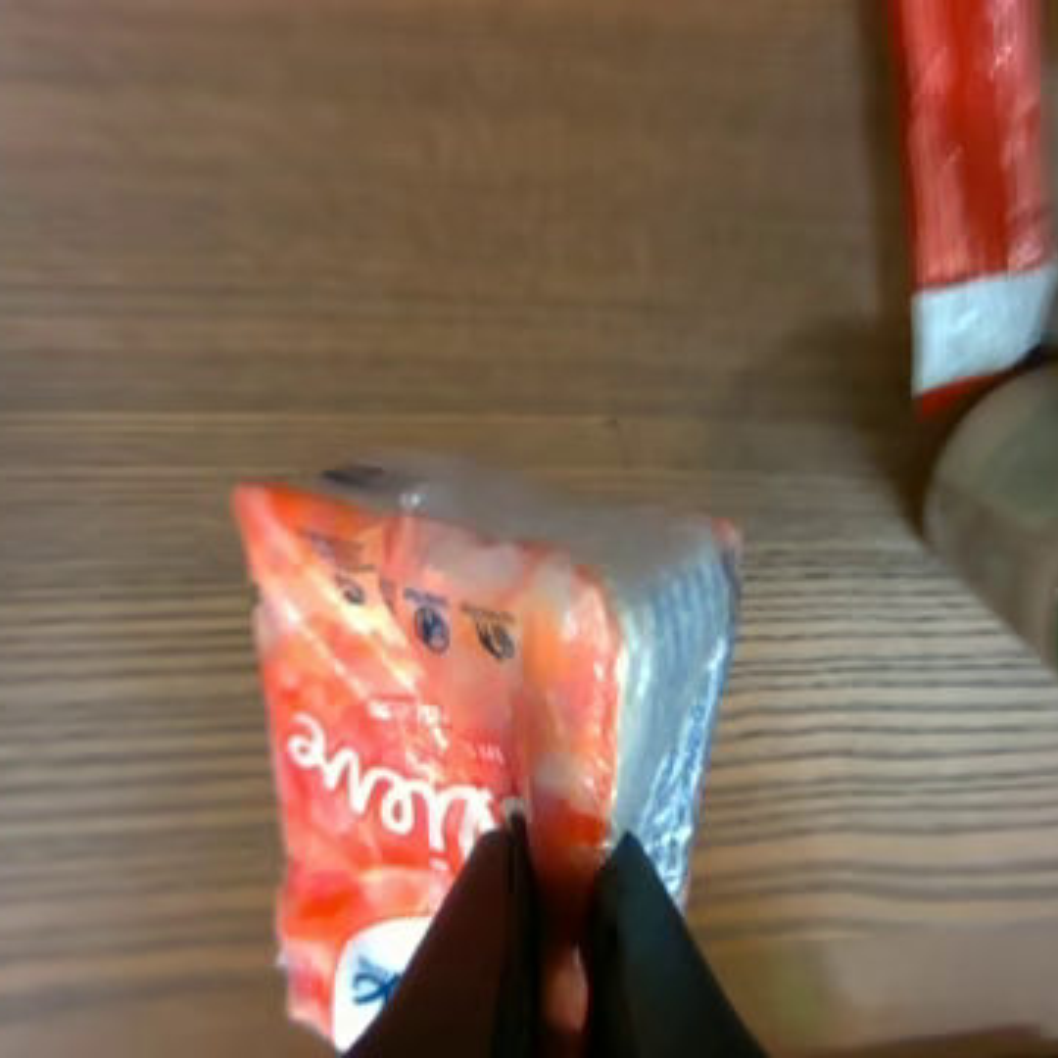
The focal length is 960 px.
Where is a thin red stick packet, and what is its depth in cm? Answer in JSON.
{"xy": [991, 121], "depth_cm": 19.3}
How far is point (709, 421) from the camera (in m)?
0.229
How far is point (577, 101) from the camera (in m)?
0.194
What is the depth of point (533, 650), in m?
0.084
